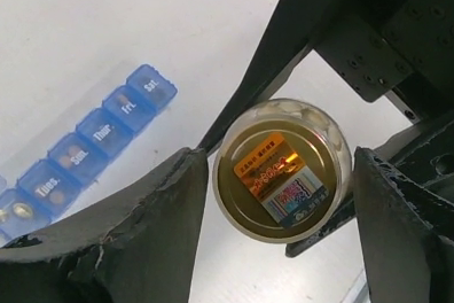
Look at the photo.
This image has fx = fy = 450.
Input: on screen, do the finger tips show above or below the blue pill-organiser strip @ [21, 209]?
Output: above
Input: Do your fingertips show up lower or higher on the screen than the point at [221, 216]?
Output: higher
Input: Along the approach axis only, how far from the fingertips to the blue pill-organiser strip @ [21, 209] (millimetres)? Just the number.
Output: 61
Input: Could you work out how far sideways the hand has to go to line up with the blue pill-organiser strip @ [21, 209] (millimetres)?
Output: left: 185
